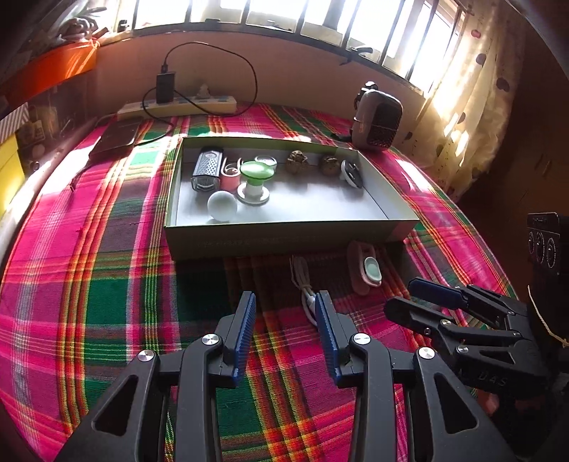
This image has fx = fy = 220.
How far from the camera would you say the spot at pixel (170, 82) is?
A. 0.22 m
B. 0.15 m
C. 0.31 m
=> C
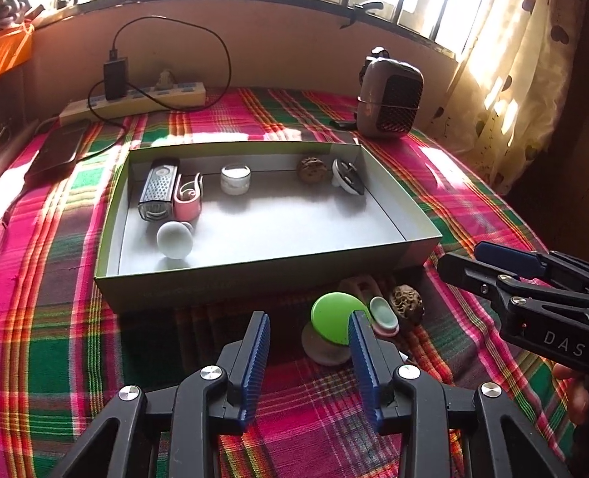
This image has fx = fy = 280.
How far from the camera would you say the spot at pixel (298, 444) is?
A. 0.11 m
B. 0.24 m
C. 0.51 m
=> A
